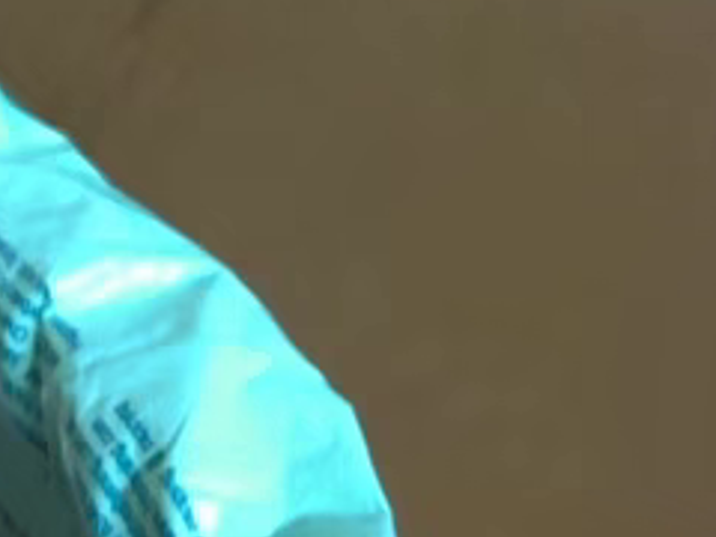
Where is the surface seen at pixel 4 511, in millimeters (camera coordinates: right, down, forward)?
(-38, 26, 99)

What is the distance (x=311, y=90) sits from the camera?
0.965ft

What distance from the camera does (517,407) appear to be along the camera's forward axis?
1.368 feet

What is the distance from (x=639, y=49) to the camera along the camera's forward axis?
0.287 meters

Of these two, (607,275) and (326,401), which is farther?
(607,275)

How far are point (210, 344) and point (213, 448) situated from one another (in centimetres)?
1.1

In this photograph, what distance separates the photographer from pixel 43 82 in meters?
0.287

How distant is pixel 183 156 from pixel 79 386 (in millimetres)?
236

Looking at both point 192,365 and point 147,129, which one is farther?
point 147,129

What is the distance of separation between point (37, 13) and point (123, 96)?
38mm

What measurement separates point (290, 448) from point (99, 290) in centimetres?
2.4

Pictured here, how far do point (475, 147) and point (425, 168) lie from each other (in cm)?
1.7

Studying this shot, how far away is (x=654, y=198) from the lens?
1.088 feet

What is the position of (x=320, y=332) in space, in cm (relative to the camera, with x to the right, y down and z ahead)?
(-1.6, 2.5, 38.1)

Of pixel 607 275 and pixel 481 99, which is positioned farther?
pixel 607 275

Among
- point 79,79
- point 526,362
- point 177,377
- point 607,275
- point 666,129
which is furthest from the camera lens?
point 526,362

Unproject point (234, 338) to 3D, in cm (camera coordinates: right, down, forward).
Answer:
(-1.2, 0.6, 8.8)

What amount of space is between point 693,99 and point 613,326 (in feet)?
0.347

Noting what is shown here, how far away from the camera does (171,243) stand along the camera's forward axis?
0.095 m

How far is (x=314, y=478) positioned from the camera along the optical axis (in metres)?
0.083

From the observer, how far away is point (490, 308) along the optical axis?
372mm

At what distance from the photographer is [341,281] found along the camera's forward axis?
1.181 ft

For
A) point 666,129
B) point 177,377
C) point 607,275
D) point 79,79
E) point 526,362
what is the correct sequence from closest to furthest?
point 177,377
point 79,79
point 666,129
point 607,275
point 526,362
